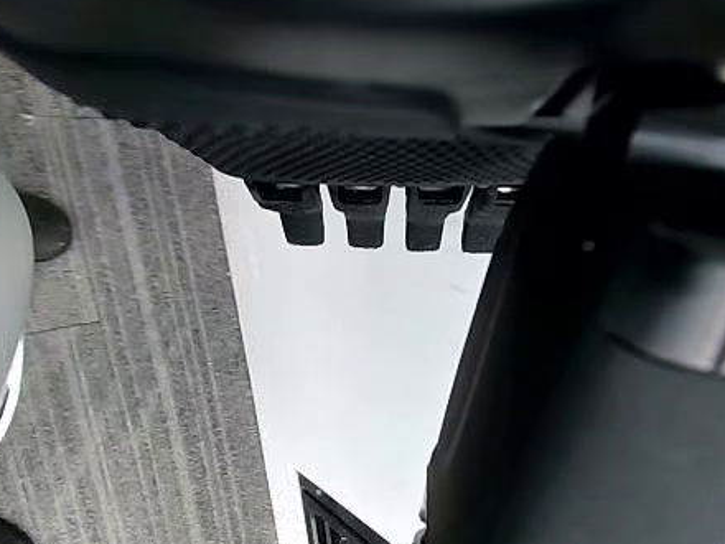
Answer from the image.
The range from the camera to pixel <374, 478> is 382 mm.
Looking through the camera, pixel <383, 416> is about 352 mm away.
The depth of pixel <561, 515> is 38 mm.
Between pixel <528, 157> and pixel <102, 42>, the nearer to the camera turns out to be pixel <102, 42>.
